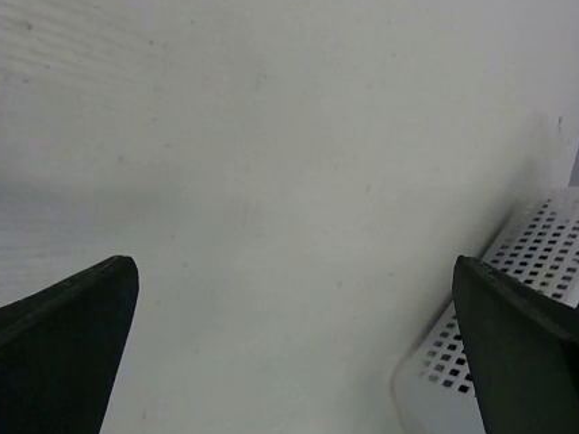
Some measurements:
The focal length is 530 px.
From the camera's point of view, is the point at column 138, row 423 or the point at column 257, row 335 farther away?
the point at column 257, row 335
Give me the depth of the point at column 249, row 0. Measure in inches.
9.0 inches
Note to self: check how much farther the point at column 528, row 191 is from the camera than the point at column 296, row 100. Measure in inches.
10.5 inches
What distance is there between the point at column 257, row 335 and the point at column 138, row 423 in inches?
2.9 inches
